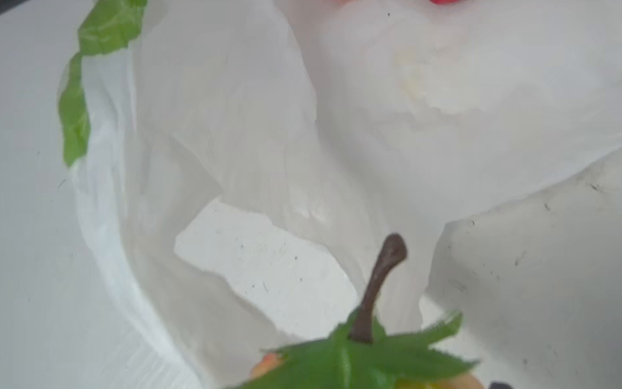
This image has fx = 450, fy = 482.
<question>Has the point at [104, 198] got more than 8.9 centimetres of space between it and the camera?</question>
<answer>Yep</answer>
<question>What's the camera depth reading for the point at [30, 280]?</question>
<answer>~29.7 centimetres</answer>
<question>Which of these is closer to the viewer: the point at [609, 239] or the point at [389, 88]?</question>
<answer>The point at [609, 239]</answer>
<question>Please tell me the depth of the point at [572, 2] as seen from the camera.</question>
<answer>~24.6 centimetres</answer>
